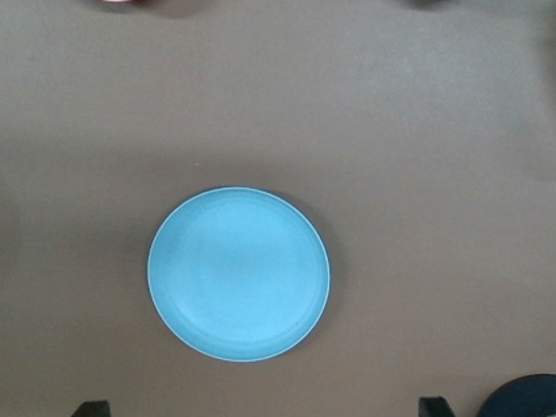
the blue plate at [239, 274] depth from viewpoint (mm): 588
